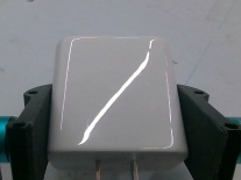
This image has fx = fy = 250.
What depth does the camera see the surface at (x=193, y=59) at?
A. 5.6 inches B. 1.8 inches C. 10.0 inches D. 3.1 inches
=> A
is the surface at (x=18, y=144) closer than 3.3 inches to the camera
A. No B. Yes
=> B
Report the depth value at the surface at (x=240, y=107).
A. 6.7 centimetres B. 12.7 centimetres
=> B
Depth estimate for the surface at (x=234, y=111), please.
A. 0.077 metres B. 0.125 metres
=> B
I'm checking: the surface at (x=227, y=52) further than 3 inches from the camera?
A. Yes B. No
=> A
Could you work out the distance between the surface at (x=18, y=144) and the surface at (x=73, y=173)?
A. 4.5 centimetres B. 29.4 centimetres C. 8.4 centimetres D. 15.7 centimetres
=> A
